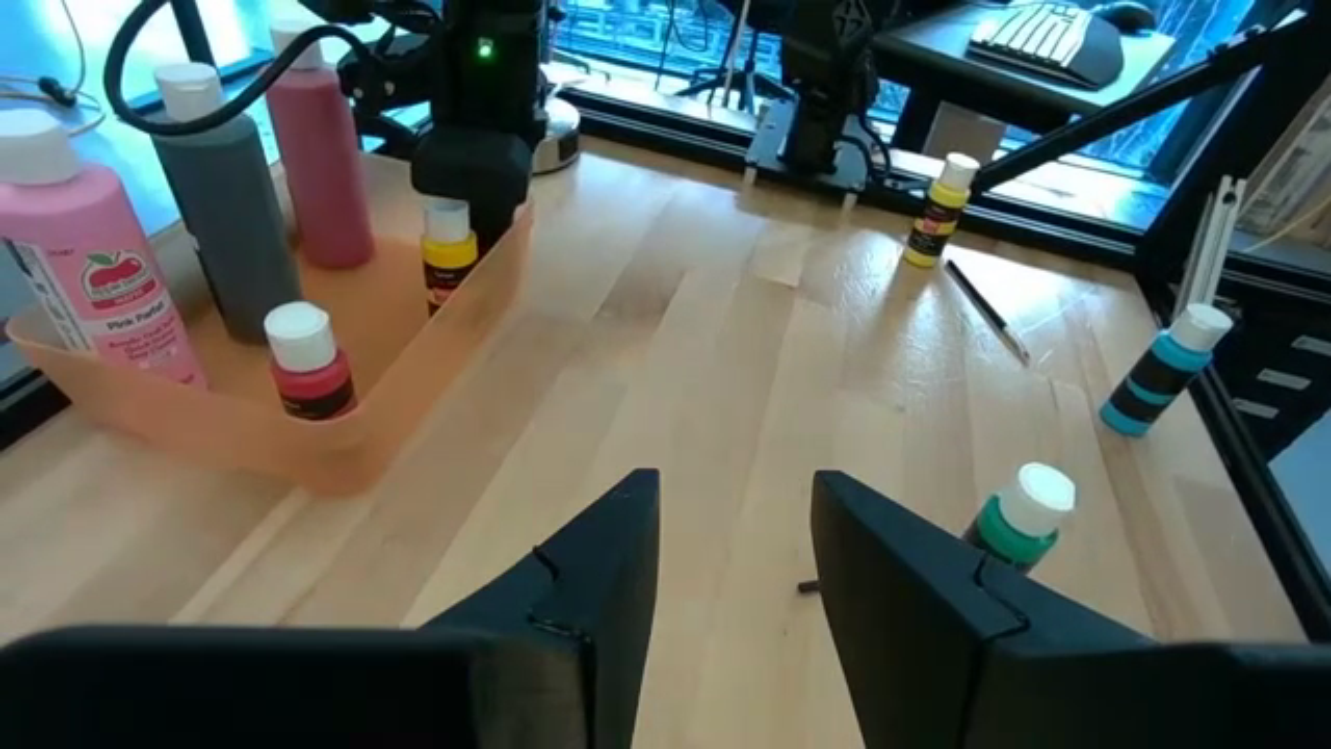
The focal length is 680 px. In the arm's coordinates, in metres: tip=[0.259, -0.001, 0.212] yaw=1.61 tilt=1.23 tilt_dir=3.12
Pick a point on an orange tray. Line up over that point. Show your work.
Orange tray: pixel (312, 450)
Spot straight below the gripper: below the picture
Error right in the picture ≈ -0.159 m
Error up in the picture ≈ 0.160 m
Picture right, in the arm's axes = (cos(yaw), sin(yaw)) = (cos(1.61), sin(1.61)) = (-0.039, 0.999)
Picture up, in the arm's axes = (-sin(yaw), cos(yaw)) = (-0.999, -0.039)
Move = error right × picture right + error up × picture up = -0.159 × (-0.039, 0.999) + 0.160 × (-0.999, -0.039) = (-0.154, -0.165) m
Target = tip + move = (0.259, -0.001) + (-0.154, -0.165) = (0.105, -0.166) m
Length of the move = √((-0.154)² + (-0.165)²) = 0.226 m
Already lined up (within 0.02 m)? 0.226 ≥ 0.02, so no
